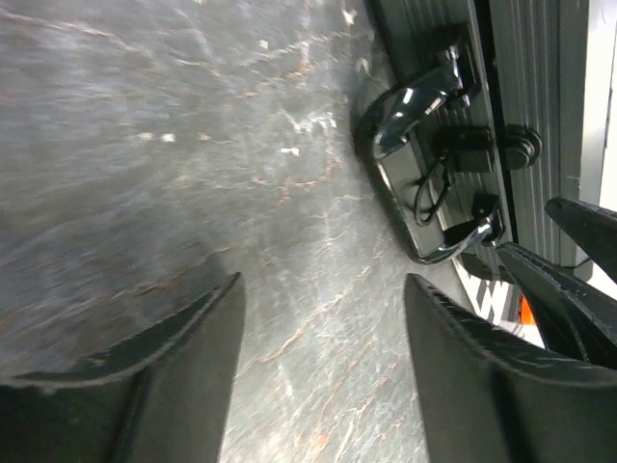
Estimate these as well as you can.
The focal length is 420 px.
Input: How far is the surface at column 141, row 386 from the surface at column 494, row 20? A rough figure will do.
Output: 19 centimeters
Input: What distance separates the surface at column 365, row 35 from the camera? A rough figure will do.
Output: 21 centimeters
Input: Using depth, how far is the surface at column 365, row 35 from the surface at column 33, row 255? A rough figure will do.
Output: 18 centimeters
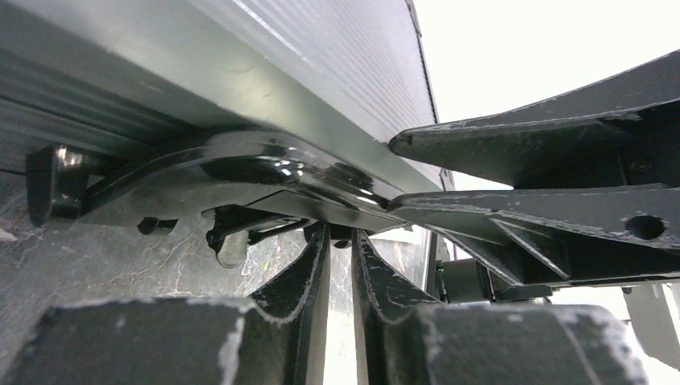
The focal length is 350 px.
Input: How far is the surface at column 384, row 225 from the surface at column 315, row 209? A rough figure will do.
Output: 5 centimeters
Input: What distance separates the surface at column 558, row 91 from the camera? A rough figure will do.
Output: 59 centimeters
Input: Using depth, how far is the surface at column 483, row 221 from the surface at column 348, row 138? A rough figure will do.
Output: 6 centimeters
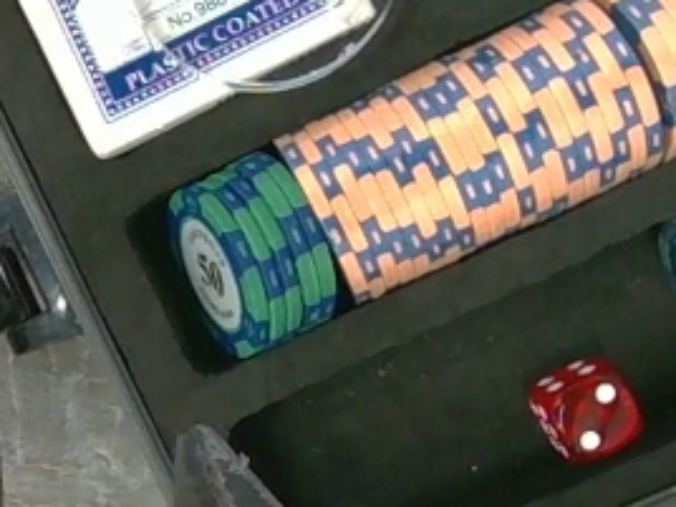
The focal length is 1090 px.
Input: How far is the surface at column 591, row 445 from the surface at column 243, row 319? A rough figure will do.
Output: 8 centimeters
Input: What distance separates the surface at column 591, row 445 from the camera? A rough figure will do.
Output: 25 centimeters
Input: Using depth, how far is the surface at column 177, row 94 from the surface at column 392, row 301? A rough figure will do.
Output: 6 centimeters
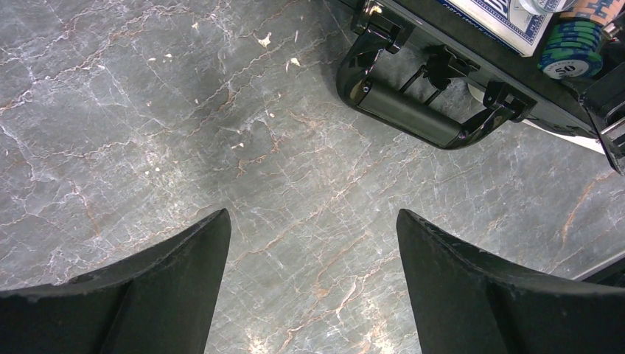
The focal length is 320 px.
Input: How far is the surface at column 148, row 23 from the surface at column 133, row 231? A rough figure will do.
Output: 14 centimeters
Input: What distance separates the surface at column 368, row 17 from the camera? A rough figure will do.
Output: 19 centimeters
Input: Using depth, how far is the surface at column 368, row 17 from the surface at column 416, row 268? A rough figure will do.
Output: 15 centimeters
